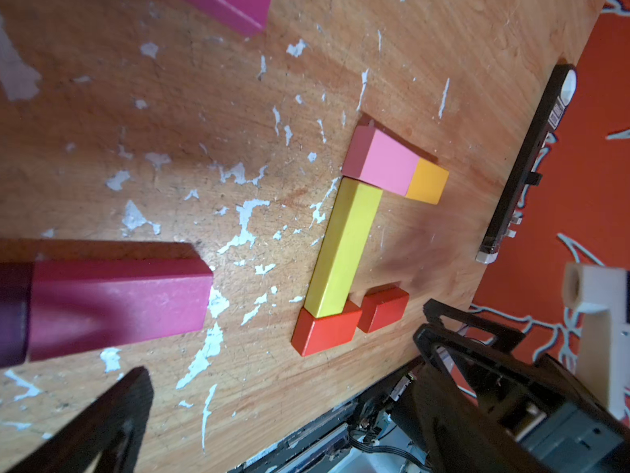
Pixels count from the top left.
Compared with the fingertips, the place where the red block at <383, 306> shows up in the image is higher.
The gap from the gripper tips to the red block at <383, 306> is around 17 cm.
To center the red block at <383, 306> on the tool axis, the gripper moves 9 cm right and 8 cm down.
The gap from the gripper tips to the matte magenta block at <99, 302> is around 7 cm.
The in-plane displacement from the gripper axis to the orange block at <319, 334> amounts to 3 cm right and 6 cm down.
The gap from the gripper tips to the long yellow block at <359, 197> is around 11 cm.
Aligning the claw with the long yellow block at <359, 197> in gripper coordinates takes 5 cm right and 3 cm up.
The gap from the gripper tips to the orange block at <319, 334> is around 10 cm.
